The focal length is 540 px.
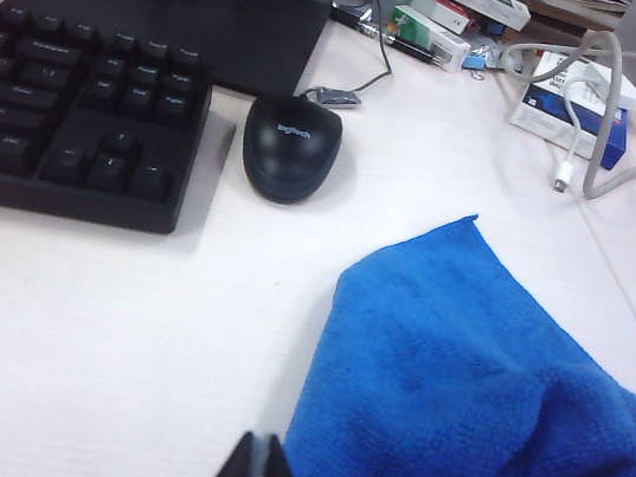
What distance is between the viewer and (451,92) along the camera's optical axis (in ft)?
1.672

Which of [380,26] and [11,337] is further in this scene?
[380,26]

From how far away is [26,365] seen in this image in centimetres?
21.2

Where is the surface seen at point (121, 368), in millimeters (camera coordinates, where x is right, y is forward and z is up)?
(-80, 221, -53)

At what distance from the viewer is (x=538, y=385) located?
17.6 centimetres

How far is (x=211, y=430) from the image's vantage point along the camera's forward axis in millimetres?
213

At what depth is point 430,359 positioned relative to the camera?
8.72 inches

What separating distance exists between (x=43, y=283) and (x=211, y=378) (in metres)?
0.087

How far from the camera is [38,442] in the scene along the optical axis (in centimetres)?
19.3

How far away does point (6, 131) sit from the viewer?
0.856ft

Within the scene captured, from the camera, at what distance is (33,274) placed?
242mm

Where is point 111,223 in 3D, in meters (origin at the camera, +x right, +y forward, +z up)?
(-0.103, 0.268, 0.008)

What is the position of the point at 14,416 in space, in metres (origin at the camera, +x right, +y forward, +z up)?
(-0.110, 0.197, -0.065)

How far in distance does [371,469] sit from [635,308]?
0.826ft

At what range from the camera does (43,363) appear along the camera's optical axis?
214 millimetres

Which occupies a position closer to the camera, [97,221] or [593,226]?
[97,221]

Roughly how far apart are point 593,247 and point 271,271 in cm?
23.7

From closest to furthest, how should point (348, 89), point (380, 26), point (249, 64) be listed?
point (249, 64)
point (348, 89)
point (380, 26)

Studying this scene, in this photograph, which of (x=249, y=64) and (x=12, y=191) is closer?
(x=12, y=191)

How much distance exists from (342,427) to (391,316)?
6.2 centimetres

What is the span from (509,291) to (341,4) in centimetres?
38.8

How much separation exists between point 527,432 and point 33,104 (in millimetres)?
268

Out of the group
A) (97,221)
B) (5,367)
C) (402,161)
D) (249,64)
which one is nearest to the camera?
(5,367)
